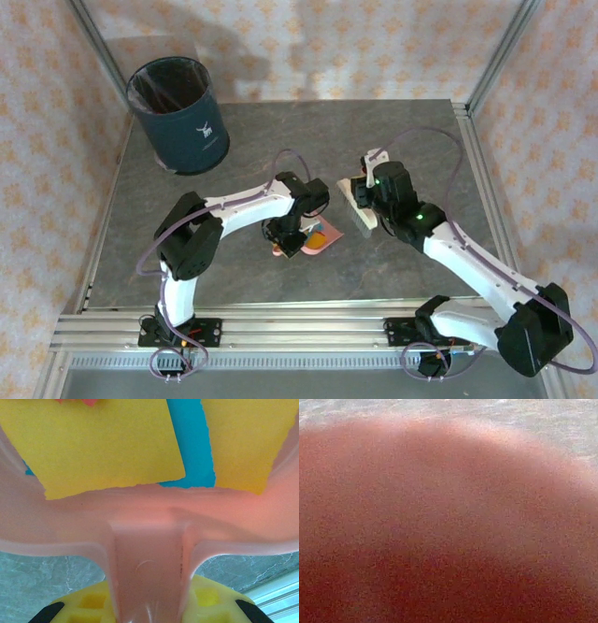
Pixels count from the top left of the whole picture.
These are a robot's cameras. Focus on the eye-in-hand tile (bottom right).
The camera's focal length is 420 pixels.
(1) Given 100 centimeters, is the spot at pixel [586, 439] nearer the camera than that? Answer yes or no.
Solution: yes
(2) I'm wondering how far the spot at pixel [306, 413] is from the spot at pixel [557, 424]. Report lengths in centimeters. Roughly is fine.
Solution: 25 centimeters
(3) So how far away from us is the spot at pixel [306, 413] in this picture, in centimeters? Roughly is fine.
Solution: 42 centimeters
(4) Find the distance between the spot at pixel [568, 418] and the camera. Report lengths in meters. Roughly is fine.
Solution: 0.40 meters
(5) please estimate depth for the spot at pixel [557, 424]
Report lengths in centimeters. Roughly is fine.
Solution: 40 centimeters
